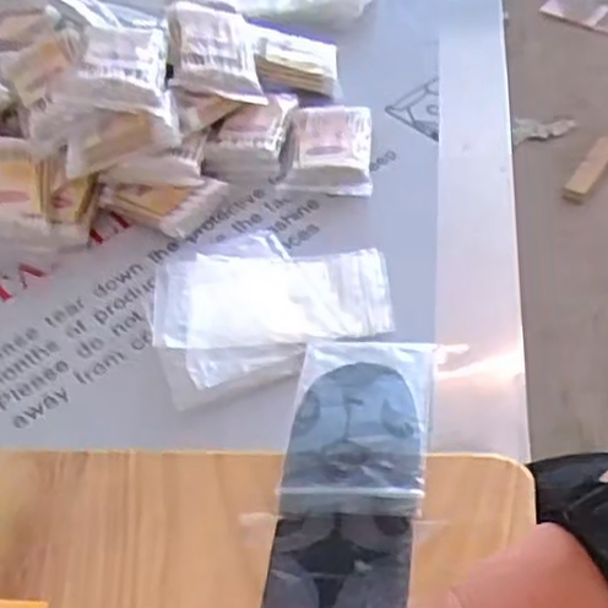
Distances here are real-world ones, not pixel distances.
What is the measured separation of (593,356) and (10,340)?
0.750 metres

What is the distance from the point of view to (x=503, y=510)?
36.0 cm

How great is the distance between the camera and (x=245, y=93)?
0.629 metres

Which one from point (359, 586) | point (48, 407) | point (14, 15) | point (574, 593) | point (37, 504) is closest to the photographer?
point (574, 593)

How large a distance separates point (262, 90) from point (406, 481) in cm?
36.5

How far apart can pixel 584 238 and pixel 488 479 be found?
0.896 metres

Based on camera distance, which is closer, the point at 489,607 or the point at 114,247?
the point at 489,607

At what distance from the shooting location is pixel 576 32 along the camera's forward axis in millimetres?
1554

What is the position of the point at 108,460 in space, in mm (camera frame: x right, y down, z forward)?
(-90, 73, 405)

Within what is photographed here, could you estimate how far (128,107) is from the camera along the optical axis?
584 millimetres

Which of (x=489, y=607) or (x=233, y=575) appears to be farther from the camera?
(x=233, y=575)

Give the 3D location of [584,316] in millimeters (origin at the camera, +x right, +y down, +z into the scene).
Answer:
(365, 16, 1098)

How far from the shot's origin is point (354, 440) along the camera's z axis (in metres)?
0.392

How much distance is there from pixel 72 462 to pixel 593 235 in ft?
3.139

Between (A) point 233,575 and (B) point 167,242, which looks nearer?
(A) point 233,575

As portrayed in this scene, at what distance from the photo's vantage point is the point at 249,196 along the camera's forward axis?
61.7 cm

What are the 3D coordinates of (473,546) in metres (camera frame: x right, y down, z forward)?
(0.071, 0.101, 0.347)

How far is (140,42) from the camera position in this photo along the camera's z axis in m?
0.618

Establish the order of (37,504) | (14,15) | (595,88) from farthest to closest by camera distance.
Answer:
(595,88) > (14,15) > (37,504)

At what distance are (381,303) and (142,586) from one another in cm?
23.8

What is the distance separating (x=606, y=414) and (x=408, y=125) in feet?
1.822

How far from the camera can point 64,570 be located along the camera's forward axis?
37.1 cm

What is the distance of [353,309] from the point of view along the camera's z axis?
52.2 cm
